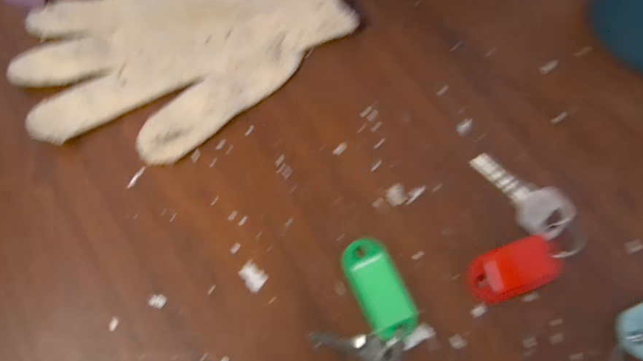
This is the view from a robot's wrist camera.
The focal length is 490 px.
Q1. Turn the photo upside down with a half-turn. Is the green tag @ [377, 289] then to the right or left of the red tag @ [513, 268]?
A1. right

Q2. If the picture were rotated 270 degrees clockwise, would the green tag @ [377, 289] appear below or above the red tag @ [513, 268]?
A2. below

